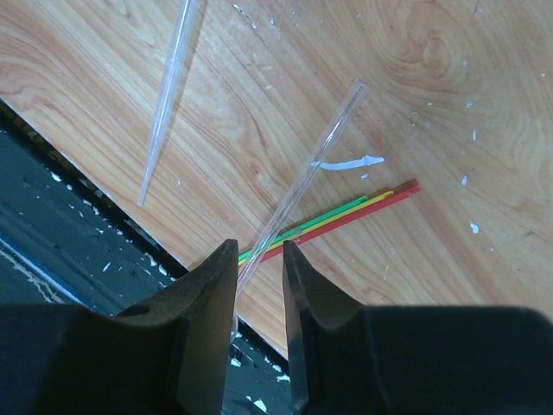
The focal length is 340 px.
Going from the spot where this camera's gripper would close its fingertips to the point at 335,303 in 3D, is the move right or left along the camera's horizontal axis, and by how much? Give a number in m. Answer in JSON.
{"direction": "right", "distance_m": 0.021}

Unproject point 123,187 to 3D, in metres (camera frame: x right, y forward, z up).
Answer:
(-0.081, 0.181, 0.010)

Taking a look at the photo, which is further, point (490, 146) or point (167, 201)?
point (167, 201)

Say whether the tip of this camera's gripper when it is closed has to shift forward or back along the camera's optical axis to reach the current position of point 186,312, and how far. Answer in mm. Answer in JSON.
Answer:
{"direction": "back", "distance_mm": 76}

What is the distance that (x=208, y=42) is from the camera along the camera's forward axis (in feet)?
0.479

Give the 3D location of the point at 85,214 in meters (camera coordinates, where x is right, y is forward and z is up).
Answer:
(-0.109, 0.193, -0.006)

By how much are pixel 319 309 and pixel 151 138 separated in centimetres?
12.9

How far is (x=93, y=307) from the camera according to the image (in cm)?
22.0

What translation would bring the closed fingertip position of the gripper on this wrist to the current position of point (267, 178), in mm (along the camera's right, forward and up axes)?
(3, 19, 33)

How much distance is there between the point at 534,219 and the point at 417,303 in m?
0.071

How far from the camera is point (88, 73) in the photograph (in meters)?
0.158

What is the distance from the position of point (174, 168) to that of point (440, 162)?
0.423 ft

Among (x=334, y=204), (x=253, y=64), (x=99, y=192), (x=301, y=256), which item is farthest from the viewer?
(x=99, y=192)

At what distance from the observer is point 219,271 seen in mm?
106

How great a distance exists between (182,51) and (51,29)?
0.205 feet

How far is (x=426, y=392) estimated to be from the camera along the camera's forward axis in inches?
1.13

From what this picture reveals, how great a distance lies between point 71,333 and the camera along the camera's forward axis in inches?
1.32

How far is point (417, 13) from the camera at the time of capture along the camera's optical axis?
0.132 meters

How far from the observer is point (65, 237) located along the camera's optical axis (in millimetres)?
201

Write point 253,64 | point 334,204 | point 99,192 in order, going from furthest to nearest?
point 99,192, point 334,204, point 253,64

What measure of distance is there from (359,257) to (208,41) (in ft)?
0.422

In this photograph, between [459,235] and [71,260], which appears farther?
[71,260]

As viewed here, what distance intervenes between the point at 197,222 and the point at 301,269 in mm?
92

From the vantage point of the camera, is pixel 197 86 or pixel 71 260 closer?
pixel 197 86

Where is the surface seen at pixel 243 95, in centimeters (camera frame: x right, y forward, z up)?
(-1.4, 15.3, 5.0)

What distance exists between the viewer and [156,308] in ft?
0.251

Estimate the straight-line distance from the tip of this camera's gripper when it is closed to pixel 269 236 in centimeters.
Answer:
3.3
